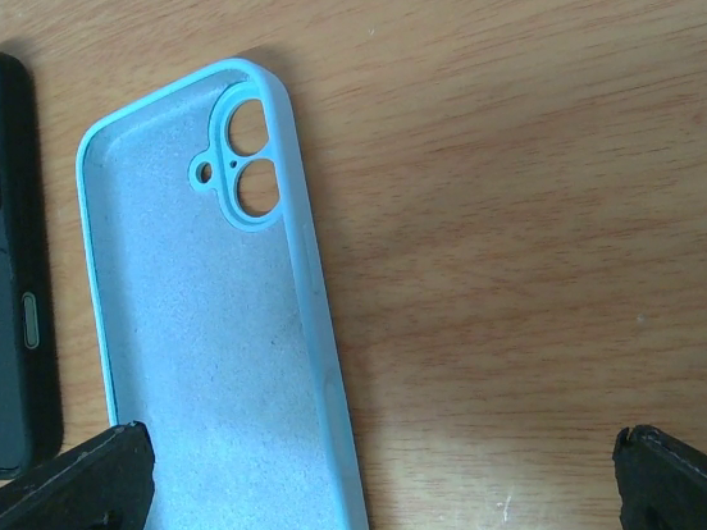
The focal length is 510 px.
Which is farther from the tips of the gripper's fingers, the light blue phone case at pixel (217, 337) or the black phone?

the black phone

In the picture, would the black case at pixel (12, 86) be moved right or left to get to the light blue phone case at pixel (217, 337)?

right

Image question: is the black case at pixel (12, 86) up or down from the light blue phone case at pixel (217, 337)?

up

